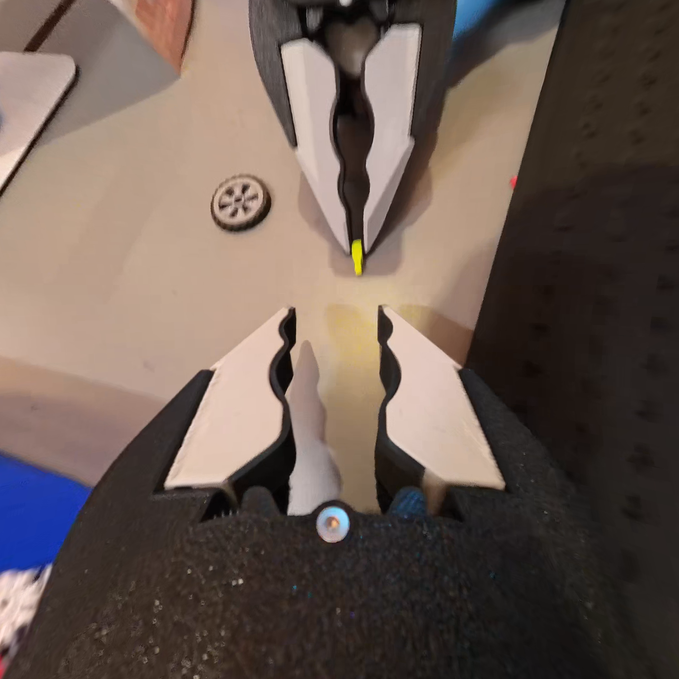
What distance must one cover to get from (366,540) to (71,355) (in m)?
0.250

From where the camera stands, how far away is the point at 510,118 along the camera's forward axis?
0.202 m

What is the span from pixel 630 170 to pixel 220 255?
252 millimetres

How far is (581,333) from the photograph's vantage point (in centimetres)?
14.0

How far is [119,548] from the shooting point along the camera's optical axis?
0.052 m

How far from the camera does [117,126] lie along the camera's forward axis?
260 millimetres

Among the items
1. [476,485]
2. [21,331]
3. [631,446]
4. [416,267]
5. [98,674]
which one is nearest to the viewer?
[98,674]

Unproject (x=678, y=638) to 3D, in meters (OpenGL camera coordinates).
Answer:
(0.127, -0.112, -0.108)

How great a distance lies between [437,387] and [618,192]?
0.168m

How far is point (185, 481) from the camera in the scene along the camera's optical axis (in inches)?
2.43

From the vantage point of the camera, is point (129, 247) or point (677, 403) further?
point (129, 247)

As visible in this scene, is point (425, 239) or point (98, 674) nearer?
point (98, 674)

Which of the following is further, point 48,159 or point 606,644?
point 48,159

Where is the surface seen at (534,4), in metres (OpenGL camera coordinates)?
(0.152, 0.261, -0.225)

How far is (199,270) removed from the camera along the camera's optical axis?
20.7 cm

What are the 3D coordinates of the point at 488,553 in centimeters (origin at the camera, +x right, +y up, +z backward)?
(2.4, -3.5, -4.7)

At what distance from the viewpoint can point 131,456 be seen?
0.067 m

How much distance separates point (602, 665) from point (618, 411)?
0.130 metres

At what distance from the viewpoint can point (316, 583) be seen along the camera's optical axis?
1.74 inches

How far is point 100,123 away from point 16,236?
12.5cm

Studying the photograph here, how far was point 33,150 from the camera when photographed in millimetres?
268

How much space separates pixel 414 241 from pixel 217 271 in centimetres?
13.7

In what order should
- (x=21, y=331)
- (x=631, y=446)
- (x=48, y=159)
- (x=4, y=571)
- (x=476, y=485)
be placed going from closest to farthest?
(x=476, y=485) < (x=4, y=571) < (x=631, y=446) < (x=21, y=331) < (x=48, y=159)
